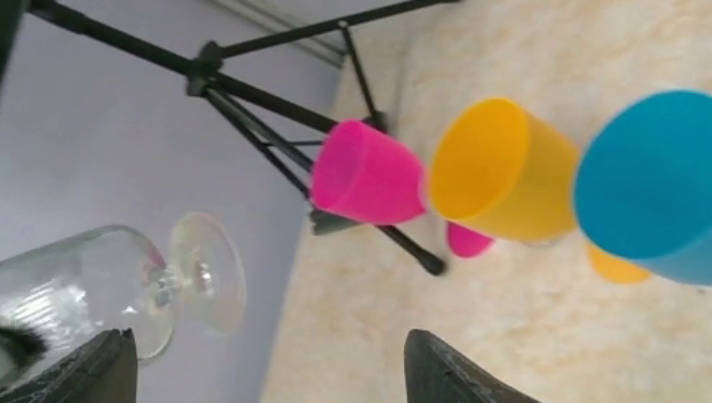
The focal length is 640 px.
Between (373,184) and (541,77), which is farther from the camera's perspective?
(541,77)

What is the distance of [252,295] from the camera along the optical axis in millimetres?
940

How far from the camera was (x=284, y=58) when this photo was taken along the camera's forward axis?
1.016 metres

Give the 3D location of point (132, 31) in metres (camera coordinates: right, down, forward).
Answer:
(-0.310, -0.234, 0.873)

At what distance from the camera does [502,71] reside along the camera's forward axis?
692 mm

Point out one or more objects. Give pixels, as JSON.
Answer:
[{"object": "glass", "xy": [92, 288]}]

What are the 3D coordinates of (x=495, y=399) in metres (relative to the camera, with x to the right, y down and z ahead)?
(0.021, 0.031, 0.101)

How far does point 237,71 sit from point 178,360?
437mm

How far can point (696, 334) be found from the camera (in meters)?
0.439

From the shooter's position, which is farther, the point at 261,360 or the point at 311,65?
the point at 311,65

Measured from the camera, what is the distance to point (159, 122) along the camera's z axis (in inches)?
34.82

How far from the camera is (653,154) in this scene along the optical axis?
347mm

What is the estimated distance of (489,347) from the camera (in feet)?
1.888

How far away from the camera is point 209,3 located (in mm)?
938

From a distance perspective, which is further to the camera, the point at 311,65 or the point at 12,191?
the point at 311,65

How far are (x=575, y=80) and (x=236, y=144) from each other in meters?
0.507

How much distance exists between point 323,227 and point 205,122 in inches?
9.29

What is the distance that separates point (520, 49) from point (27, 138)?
0.595m
